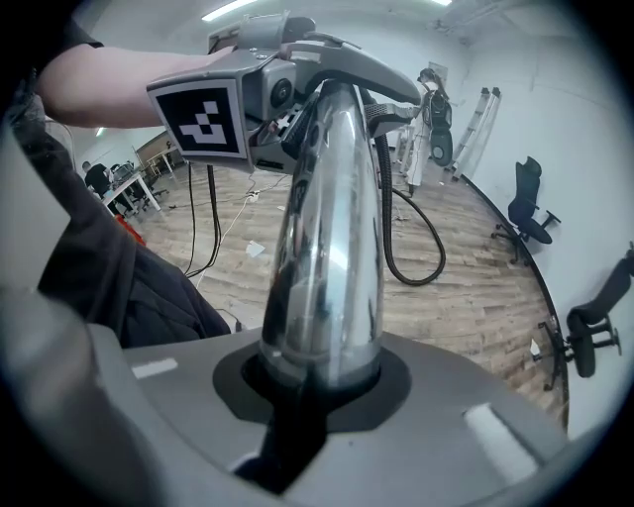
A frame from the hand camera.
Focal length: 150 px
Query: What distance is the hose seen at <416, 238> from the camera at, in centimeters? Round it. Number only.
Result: 120
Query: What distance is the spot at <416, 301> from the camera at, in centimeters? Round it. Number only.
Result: 85
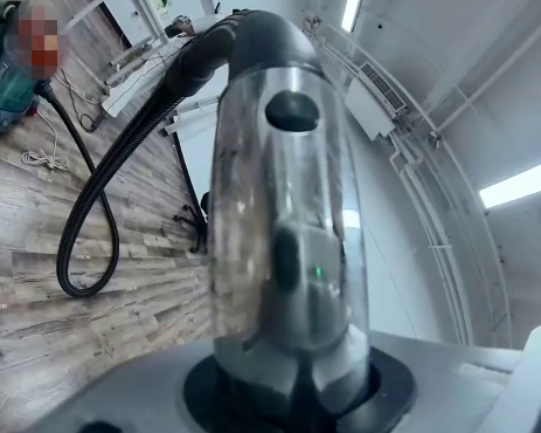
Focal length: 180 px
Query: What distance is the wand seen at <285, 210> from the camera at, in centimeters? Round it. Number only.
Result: 6
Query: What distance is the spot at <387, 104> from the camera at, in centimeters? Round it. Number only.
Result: 181
